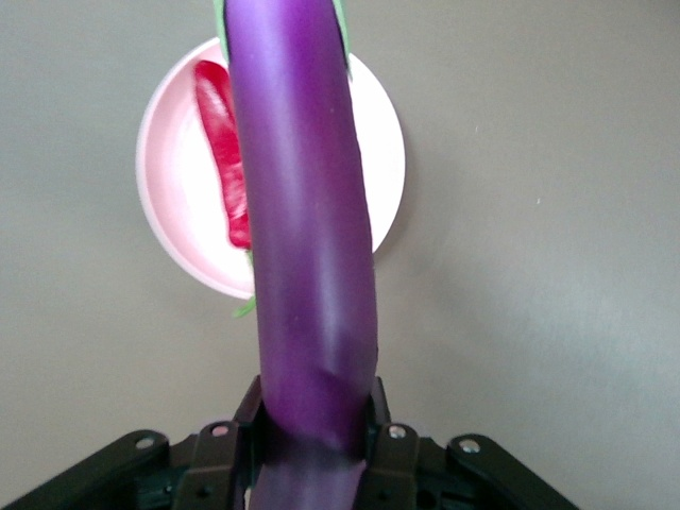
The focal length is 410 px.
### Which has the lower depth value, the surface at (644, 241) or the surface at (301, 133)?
the surface at (301, 133)

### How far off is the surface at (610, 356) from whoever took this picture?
323 millimeters

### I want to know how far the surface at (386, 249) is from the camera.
328 millimeters

